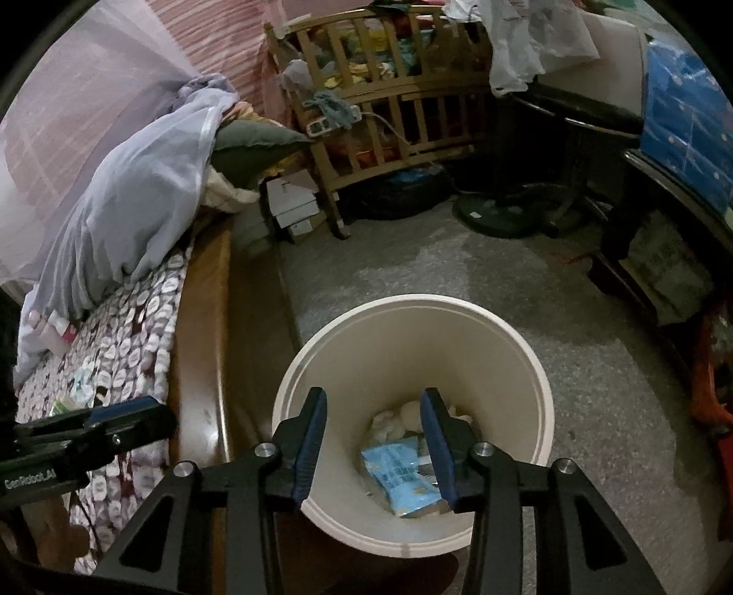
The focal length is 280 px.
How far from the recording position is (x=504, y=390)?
0.295m

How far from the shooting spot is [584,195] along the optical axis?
0.749 metres

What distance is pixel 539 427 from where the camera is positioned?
205 millimetres

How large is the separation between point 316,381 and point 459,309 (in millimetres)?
177

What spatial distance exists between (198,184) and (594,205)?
1167mm

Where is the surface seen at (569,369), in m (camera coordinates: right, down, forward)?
(0.482, 0.107, 0.553)

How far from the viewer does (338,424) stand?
374 mm

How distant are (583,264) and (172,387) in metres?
1.050

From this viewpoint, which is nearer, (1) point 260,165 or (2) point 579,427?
(1) point 260,165

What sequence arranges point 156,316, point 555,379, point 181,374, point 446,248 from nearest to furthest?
1. point 181,374
2. point 156,316
3. point 555,379
4. point 446,248

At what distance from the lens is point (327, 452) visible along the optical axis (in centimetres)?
32.9

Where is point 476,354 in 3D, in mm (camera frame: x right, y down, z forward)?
(128, 35, 322)

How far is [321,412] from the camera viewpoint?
0.110 metres

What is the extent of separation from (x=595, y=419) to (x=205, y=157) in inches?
34.86

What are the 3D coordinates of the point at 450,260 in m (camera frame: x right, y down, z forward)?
(0.254, -0.202, 0.846)

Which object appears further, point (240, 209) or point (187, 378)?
point (240, 209)

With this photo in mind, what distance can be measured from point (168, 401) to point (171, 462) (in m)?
0.061

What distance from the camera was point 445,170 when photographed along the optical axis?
0.912 metres

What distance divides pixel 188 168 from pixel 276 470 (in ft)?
1.304

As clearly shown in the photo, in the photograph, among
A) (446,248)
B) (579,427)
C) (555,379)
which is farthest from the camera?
(446,248)

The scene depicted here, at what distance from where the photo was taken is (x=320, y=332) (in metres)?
0.309

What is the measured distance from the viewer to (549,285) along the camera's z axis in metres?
0.704

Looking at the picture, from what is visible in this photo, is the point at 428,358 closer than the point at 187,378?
No
